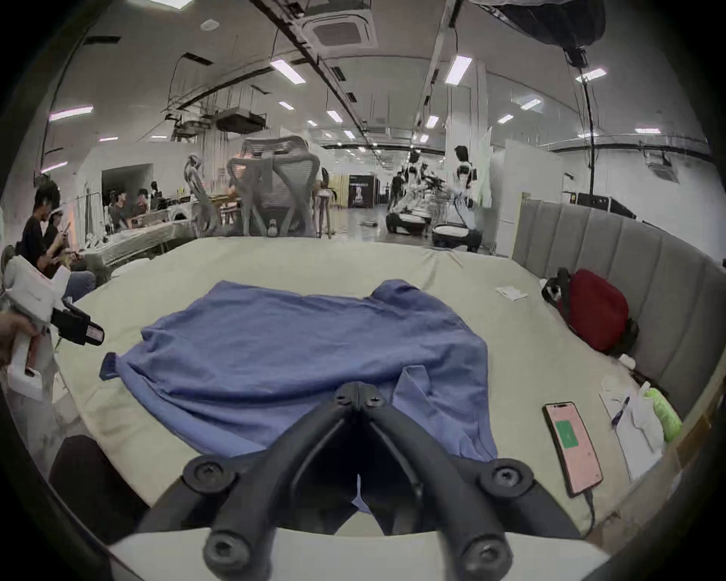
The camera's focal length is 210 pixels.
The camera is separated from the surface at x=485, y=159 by two hundred eighty-two centimetres.
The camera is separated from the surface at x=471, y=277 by sixty-nine centimetres.
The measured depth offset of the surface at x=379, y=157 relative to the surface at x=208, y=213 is five hundred six centimetres.
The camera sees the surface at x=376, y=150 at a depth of six hundred thirty-three centimetres.
